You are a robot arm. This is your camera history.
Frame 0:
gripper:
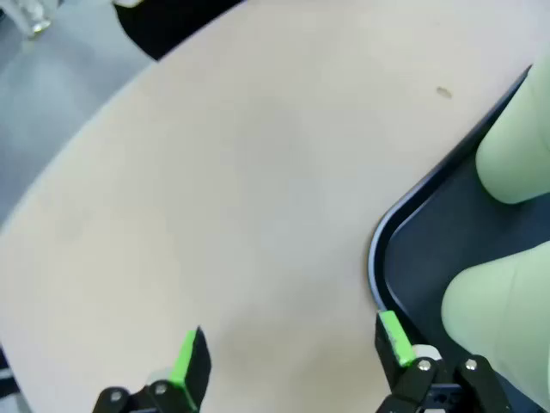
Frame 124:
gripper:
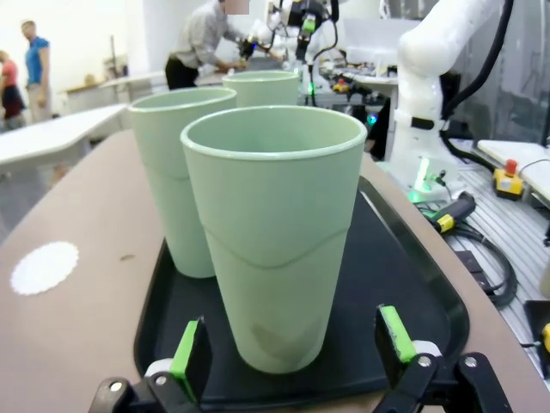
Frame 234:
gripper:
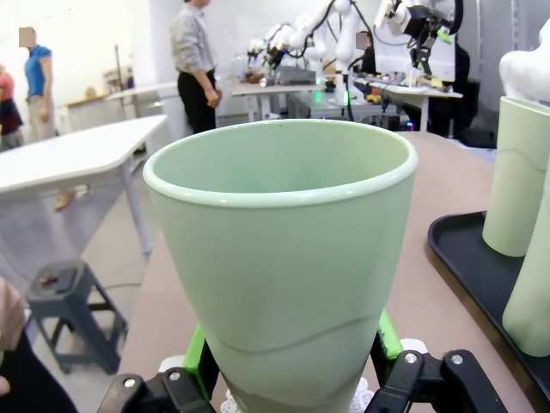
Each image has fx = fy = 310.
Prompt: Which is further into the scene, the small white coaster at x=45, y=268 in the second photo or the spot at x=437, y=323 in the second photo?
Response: small white coaster at x=45, y=268 in the second photo

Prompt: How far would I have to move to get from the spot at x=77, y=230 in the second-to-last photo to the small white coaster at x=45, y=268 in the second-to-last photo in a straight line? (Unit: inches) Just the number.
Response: 3.2

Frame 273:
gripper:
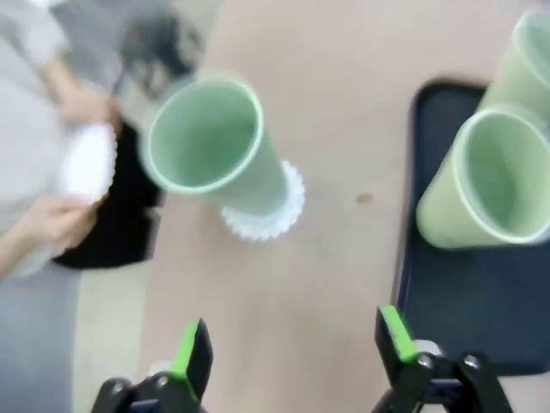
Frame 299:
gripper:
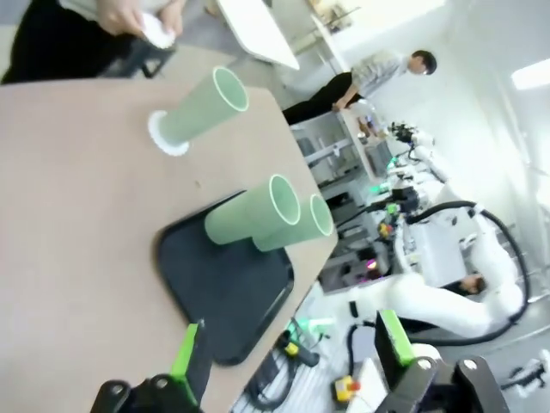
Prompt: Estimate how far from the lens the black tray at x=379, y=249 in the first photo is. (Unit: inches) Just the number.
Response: 9.0

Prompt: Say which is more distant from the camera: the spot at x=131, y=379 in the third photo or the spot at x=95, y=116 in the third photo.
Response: spot at x=95, y=116 in the third photo

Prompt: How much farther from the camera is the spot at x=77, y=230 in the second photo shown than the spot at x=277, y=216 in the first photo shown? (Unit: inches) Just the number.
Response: 4.3

